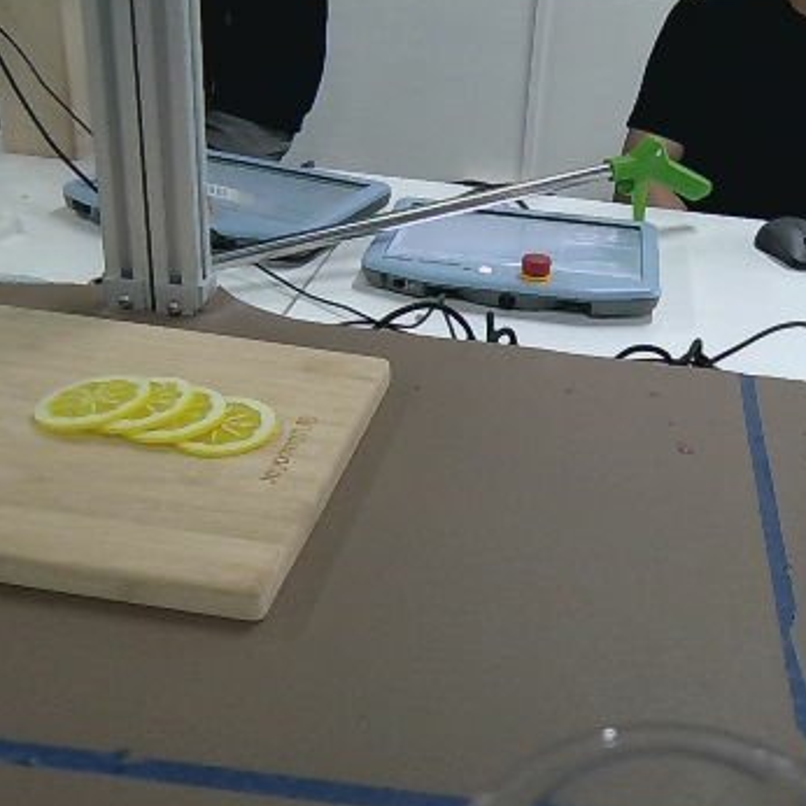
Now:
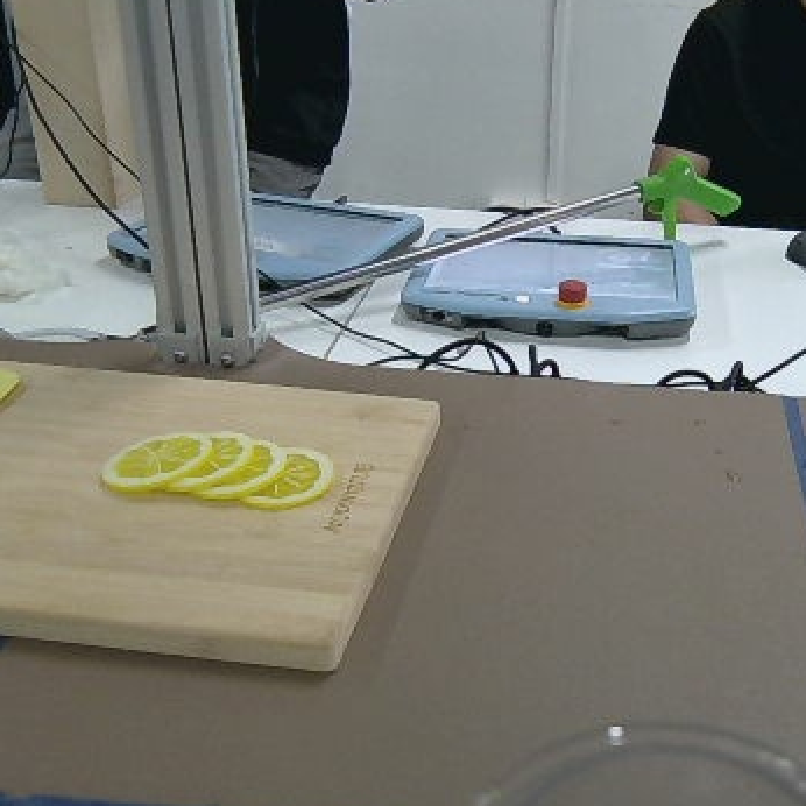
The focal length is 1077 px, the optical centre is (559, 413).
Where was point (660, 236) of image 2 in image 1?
[629, 217]
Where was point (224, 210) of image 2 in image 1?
[177, 160]
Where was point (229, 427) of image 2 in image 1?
[170, 373]
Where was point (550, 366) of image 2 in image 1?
[508, 335]
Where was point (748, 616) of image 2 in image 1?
[690, 585]
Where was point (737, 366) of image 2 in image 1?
[696, 344]
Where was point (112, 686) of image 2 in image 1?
[28, 625]
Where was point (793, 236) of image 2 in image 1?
[762, 225]
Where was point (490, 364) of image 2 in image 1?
[447, 331]
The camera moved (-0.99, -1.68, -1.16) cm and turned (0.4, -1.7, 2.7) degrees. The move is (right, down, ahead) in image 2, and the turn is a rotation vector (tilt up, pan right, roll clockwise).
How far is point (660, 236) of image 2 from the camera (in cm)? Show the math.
Same point in image 1: (629, 217)
Lens distortion: small
Without the rotation = (629, 217) rotated by (-0.4, 1.7, -2.7) degrees = (652, 220)
Disparity in y = 220 - 236 = -16 px
Pixels from centre = 220 - 413 = -193 px
Depth = (focal length × move down - pixels from centre × move ahead) / disparity = (1077 × (-1.68) - (-193) × (-1.16)) / (-16) = (-1809.36 - 223.88) / (-16) = -2033.24 / (-16) = 127.1 cm
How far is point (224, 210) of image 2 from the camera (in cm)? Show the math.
Same point in image 1: (177, 160)
Lens distortion: small
Without the rotation = (177, 160) rotated by (-0.4, 1.7, -2.7) degrees = (202, 188)
Disparity in x = 202 - 224 = -22 px
Pixels from centre = 202 - 559 = -357 px
Depth = (focal length × move right - pixels from centre × move ahead) / disparity = (1077 × (-0.99) - (-357) × (-1.16)) / (-22) = (-1066.23 - 414.12) / (-22) = -1480.35 / (-22) = 67.3 cm
